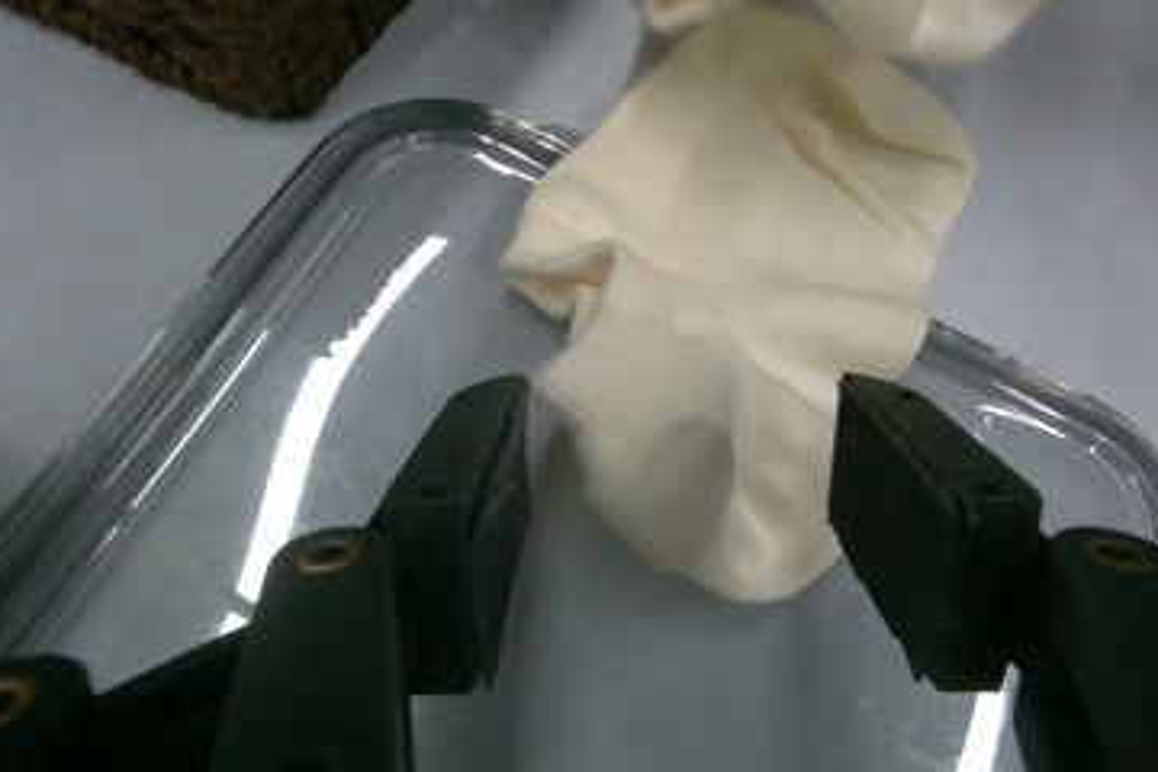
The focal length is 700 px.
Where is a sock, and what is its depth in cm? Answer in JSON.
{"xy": [738, 303], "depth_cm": 13.0}
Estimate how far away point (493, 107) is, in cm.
15.9
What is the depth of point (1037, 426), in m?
0.155
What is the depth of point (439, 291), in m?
0.138
